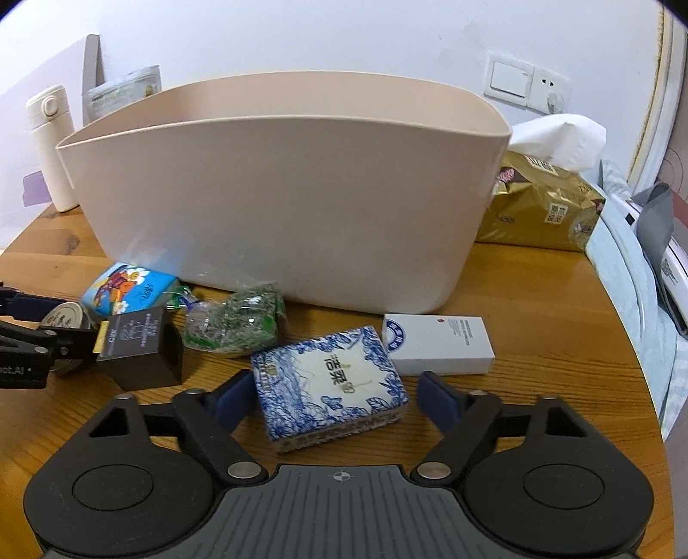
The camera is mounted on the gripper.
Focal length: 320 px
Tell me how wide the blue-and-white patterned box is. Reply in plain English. To grasp the blue-and-white patterned box, the gripper must open about 63 mm.
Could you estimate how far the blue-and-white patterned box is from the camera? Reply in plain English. The distance from the camera to the blue-and-white patterned box is 137 mm.
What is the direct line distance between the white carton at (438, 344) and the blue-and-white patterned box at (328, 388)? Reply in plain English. A straight line from the white carton to the blue-and-white patterned box would be 65 mm long.
